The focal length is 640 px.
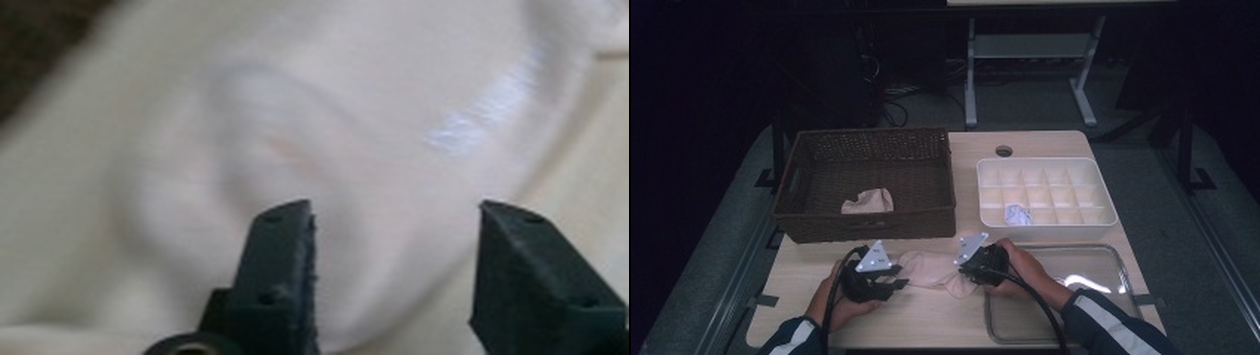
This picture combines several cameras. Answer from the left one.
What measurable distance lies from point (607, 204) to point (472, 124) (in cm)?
3.6

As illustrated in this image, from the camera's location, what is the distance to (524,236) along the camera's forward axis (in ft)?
0.27

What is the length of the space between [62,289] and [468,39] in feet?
0.38

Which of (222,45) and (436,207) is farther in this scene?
(222,45)

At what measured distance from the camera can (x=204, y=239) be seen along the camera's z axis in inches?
5.74

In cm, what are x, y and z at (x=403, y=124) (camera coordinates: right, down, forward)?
(2.2, -1.3, 15.7)

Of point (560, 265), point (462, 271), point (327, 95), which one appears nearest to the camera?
point (560, 265)

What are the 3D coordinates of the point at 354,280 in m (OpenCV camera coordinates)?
(0.009, 0.023, 0.139)

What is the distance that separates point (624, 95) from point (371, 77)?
6.3 cm

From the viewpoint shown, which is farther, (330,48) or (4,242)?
(330,48)

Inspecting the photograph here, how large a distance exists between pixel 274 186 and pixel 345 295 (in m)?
0.03

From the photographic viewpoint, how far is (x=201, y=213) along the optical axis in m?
0.15

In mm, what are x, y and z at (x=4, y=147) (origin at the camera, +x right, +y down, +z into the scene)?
(-76, -7, 160)

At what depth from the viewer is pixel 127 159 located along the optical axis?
15.7cm

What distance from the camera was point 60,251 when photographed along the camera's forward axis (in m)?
0.15

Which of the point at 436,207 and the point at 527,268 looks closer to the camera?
the point at 527,268

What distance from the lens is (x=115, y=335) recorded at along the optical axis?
136 mm

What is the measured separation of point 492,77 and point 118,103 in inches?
3.72

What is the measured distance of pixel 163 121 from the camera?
0.528ft

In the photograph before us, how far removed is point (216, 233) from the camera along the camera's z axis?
5.75 inches

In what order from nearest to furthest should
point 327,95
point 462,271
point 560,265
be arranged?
point 560,265 < point 462,271 < point 327,95

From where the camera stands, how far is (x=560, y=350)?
6.8cm

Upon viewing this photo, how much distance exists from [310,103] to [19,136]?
72 millimetres
